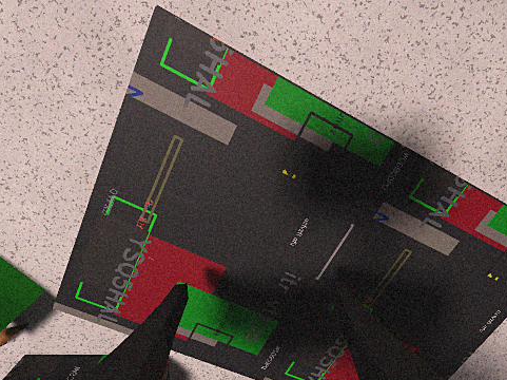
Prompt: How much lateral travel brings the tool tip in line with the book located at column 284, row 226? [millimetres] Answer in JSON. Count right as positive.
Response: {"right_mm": 13}

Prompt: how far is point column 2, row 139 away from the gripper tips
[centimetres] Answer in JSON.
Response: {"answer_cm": 15.2}

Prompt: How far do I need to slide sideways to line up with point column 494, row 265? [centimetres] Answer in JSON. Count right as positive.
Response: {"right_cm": 13.1}

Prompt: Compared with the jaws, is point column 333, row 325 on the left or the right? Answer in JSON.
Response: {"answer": "right"}

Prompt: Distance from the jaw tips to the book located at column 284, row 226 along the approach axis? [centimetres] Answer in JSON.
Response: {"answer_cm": 2.3}

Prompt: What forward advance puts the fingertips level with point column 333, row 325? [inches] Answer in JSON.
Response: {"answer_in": 1.0}

